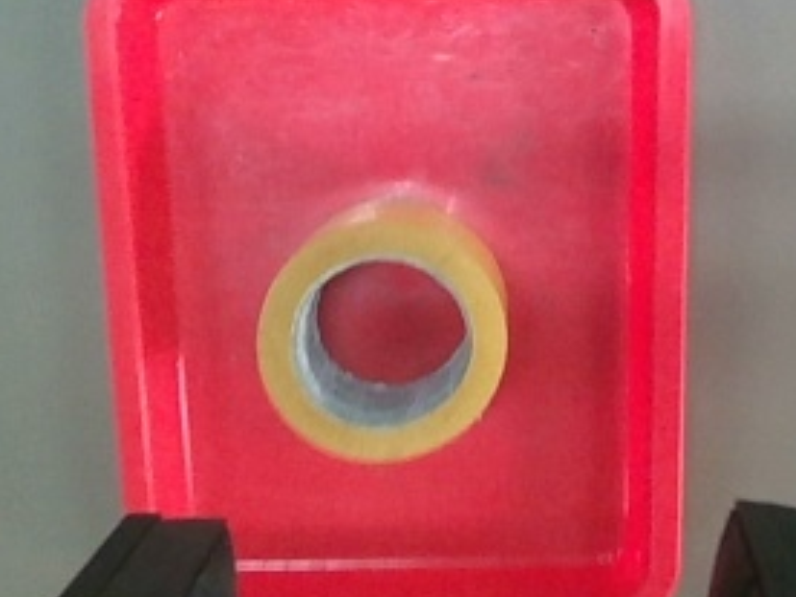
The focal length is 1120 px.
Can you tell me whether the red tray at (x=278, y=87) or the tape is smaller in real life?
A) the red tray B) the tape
B) the tape

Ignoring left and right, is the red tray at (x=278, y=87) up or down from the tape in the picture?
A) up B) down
A) up

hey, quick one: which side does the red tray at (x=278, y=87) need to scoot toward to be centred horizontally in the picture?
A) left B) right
B) right

